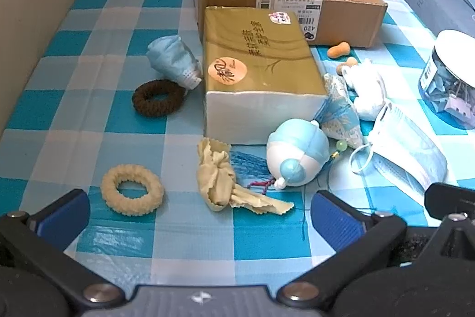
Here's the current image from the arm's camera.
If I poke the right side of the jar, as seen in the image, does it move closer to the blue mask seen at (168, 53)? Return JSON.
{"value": "yes"}
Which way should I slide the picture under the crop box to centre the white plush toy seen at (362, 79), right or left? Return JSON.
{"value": "left"}
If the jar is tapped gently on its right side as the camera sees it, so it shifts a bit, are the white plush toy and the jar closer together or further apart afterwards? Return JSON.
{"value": "closer together"}
